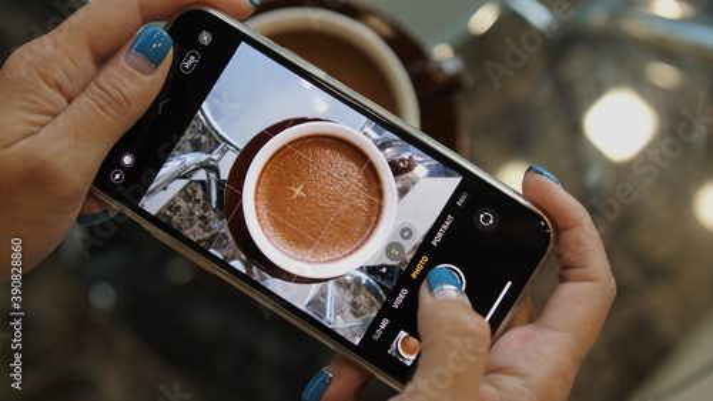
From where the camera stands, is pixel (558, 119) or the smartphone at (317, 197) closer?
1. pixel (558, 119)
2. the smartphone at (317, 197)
2
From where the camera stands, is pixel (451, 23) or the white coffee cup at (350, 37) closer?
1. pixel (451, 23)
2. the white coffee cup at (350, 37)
2
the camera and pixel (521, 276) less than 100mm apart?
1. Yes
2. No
2
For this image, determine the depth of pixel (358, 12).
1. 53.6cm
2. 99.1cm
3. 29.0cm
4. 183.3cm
3
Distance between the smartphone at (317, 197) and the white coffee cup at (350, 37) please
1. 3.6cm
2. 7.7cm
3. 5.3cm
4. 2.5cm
2
